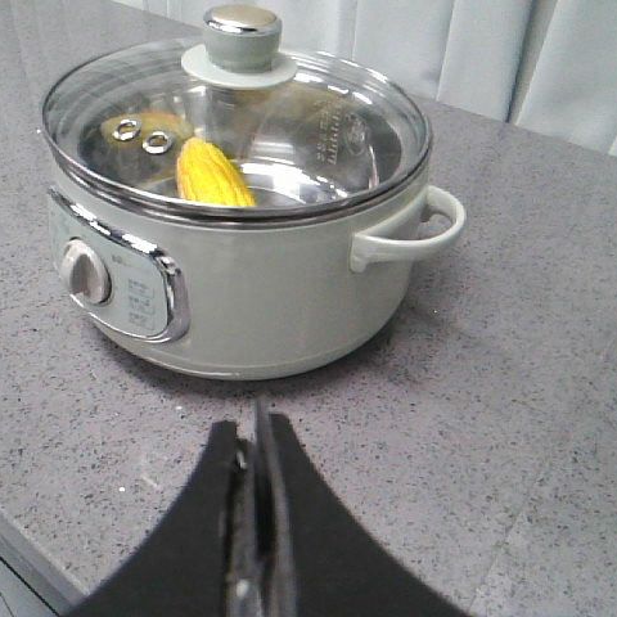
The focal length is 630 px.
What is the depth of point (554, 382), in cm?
42.0
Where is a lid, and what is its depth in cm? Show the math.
Position in the image: (122, 140)
Edges: (44, 122), (414, 104)
Span in the image = sqrt((414 - 44)**2 + (122 - 104)**2) = 370 px
True span ~ 23.5 cm
Distance = focal length * true span / span in the image = 630 * 23.5 / 370 = 40.0 cm
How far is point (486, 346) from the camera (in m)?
0.445
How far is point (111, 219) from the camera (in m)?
0.336
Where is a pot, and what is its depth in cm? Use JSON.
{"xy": [268, 289], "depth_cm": 33.9}
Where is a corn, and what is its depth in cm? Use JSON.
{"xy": [208, 179], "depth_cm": 42.9}
